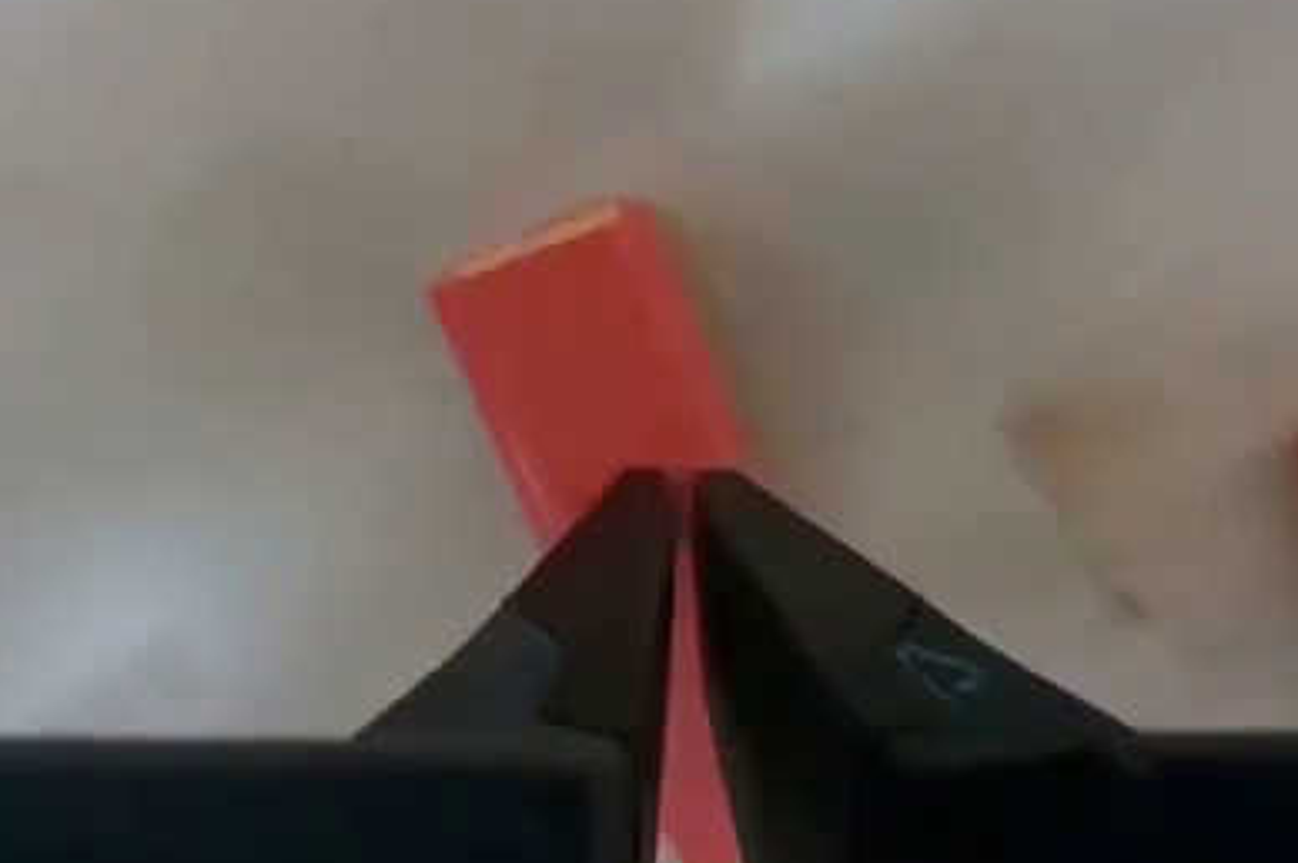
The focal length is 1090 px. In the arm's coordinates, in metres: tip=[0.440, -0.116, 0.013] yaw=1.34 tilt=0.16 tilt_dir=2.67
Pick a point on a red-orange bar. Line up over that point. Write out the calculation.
Red-orange bar: at (583, 362)
Where the gripper would land: (664, 448)
Offset right in the picture ~ -0.010 m
Offset up in the picture ~ 0.013 m
Picture right, in the arm's axes = (cos(yaw), sin(yaw)) = (cos(1.34), sin(1.34)) = (0.229, 0.973)
Picture up, in the arm's axes = (-sin(yaw), cos(yaw)) = (-0.973, 0.229)
Move = offset right * picture right + offset up * picture up = -0.010 * (0.229, 0.973) + 0.013 * (-0.973, 0.229) = (-0.015, -0.007) m
Goal = tip + move = (0.440, -0.116) + (-0.015, -0.007) = (0.425, -0.123) m
Length of the move = sqrt((-0.015)**2 + (-0.007)**2) = 0.017 m
Lined up before the move (within 0.02 m)? 0.017 < 0.02, so yes
